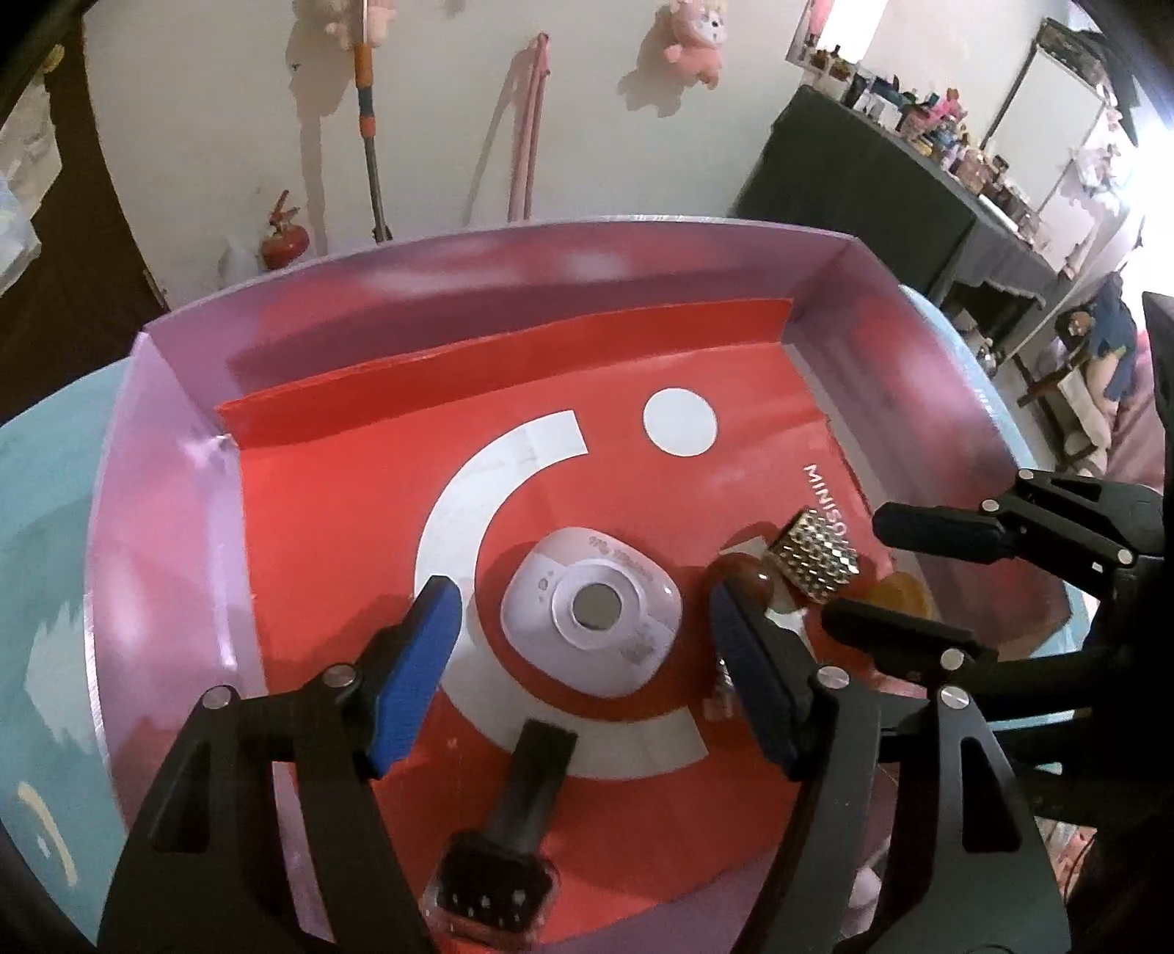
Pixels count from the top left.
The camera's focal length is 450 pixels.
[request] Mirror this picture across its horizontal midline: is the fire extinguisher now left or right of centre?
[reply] Left.
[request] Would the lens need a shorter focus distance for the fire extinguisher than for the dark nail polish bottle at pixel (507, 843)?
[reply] No.
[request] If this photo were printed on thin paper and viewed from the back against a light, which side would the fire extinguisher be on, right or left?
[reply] Right.
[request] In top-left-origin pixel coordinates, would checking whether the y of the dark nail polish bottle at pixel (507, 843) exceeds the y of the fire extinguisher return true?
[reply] Yes.
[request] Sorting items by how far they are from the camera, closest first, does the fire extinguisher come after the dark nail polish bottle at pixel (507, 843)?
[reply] Yes.
